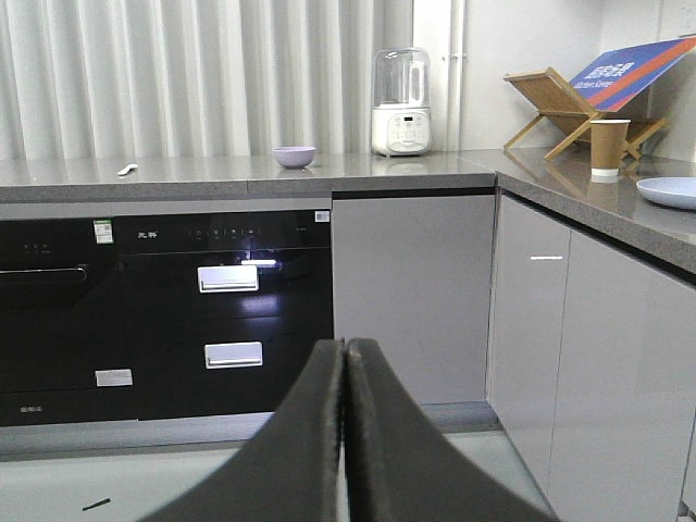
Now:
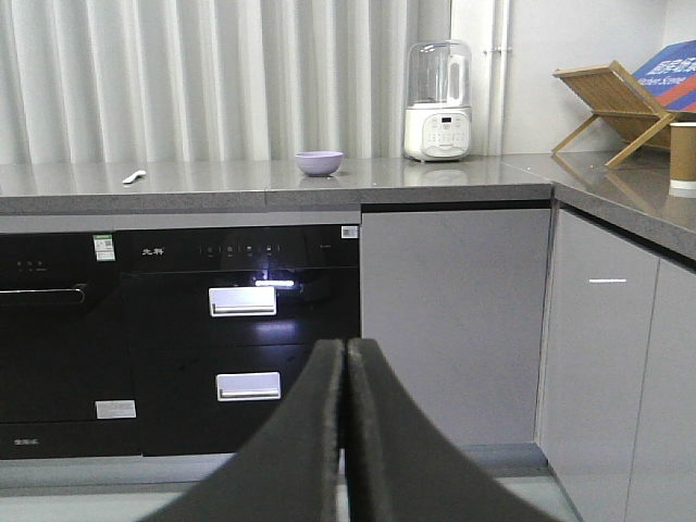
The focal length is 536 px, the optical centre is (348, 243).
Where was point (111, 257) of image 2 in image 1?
[110, 240]
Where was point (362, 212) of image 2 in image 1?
[333, 199]
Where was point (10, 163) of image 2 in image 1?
[7, 159]
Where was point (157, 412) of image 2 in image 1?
[151, 380]
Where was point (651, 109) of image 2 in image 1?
[582, 109]
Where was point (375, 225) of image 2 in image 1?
[345, 210]
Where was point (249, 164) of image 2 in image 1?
[231, 159]
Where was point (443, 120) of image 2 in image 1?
[405, 119]
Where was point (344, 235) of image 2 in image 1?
[317, 219]
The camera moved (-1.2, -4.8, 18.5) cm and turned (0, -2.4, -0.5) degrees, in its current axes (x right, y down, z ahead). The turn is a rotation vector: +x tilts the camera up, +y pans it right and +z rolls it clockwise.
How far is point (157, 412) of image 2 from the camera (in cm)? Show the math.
Match in image 1: (151, 380)
Lens distortion: small
With the camera's turn undone = (151, 380) rotated by (0, 2.4, 0.5) degrees = (175, 376)
Parallax in y = 376 − 412 = -36 px
Pixels from centre = 376 − 243 = 133 px
Depth = (focal length × move down − pixels from centre × move ahead) ÷ parallax = (536 × (-4.8) − 133 × 18.5) ÷ (-36) = (-2572.8 − 2460.5) ÷ (-36) = -5033.3 ÷ (-36) = 139.8 cm
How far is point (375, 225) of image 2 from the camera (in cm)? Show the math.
Match in image 1: (345, 210)
Lens distortion: small
With the camera's turn undone = (345, 210) rotated by (0, 2.4, 0.5) degrees = (368, 210)
Parallax in y = 210 − 225 = -15 px
Pixels from centre = 210 − 243 = -33 px
Depth = (focal length × move down − pixels from centre × move ahead) ÷ parallax = (536 × (-4.8) − (-33) × 18.5) ÷ (-15) = (-2572.8 − (-610.5)) ÷ (-15) = -1962.3 ÷ (-15) = 130.8 cm
